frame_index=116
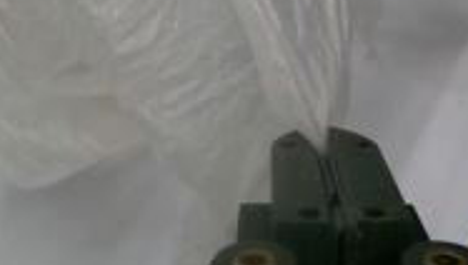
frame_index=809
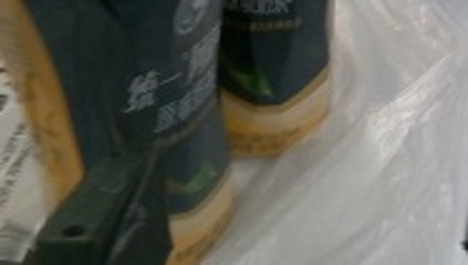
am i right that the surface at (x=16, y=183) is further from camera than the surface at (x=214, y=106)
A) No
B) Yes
B
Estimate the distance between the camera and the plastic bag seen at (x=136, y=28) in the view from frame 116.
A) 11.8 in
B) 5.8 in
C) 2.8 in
B
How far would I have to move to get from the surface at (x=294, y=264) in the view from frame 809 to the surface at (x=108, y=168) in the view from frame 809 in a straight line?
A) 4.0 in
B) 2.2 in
A
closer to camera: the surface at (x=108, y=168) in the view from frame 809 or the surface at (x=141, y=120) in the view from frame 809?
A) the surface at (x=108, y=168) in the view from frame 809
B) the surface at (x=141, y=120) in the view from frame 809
A
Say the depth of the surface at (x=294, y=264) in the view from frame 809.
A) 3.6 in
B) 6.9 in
B
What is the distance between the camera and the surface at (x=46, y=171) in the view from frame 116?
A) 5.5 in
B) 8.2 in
B
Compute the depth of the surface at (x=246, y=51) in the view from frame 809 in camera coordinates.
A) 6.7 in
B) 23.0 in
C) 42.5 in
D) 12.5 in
A
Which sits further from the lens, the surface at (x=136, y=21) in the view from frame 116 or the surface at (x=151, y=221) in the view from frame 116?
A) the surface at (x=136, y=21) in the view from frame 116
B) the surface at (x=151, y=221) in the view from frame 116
B
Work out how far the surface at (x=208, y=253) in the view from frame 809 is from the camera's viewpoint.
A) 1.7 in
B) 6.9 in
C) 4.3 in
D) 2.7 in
B
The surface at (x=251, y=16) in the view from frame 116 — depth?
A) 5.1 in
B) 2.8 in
A
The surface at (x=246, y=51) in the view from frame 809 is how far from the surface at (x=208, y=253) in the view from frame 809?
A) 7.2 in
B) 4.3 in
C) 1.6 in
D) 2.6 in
D
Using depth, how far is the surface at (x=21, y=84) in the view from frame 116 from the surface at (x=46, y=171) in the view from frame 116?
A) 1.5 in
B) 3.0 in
A
